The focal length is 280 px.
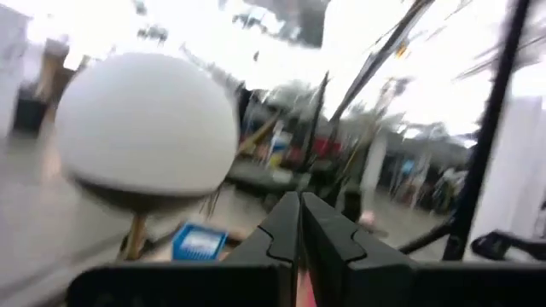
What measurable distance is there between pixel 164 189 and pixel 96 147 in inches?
2.97

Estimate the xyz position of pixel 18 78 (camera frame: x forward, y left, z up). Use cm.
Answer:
(303.8, 285.9, 85.4)

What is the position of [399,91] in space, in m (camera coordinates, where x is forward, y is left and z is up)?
(3.719, -1.682, 0.867)

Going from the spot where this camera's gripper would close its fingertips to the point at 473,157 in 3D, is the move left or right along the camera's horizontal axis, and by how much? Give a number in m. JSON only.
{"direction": "right", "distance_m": 0.460}

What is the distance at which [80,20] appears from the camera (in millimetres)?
3174

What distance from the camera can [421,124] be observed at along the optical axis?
3743 millimetres

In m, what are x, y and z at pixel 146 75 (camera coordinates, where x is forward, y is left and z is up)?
(0.295, 0.139, 0.086)

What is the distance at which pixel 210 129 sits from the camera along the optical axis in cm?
32.0

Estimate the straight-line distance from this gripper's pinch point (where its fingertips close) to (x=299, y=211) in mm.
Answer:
23

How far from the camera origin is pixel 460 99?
3515 mm

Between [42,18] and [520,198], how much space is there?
18.665 feet

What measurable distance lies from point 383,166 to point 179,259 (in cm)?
382.1

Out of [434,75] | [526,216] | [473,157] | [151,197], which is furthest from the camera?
[434,75]

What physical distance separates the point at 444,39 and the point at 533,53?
0.842 metres

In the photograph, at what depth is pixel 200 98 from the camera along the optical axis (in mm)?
317

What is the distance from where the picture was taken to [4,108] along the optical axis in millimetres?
3062

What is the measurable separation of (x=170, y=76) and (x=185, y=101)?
0.032m

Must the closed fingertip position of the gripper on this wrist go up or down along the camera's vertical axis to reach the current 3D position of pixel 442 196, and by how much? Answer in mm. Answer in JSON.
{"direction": "down", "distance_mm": 537}

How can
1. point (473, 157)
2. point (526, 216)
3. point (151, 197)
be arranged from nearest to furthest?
point (151, 197), point (473, 157), point (526, 216)

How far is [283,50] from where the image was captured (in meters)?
3.497

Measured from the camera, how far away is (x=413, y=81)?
3628 mm

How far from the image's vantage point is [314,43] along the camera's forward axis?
11.361 ft

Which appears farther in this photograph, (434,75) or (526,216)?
(434,75)

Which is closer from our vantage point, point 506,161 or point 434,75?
point 506,161

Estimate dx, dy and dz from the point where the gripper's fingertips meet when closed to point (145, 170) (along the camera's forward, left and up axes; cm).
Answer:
(16.4, 14.0, 0.5)

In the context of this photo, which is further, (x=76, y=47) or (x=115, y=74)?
(x=76, y=47)

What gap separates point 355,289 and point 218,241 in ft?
2.354
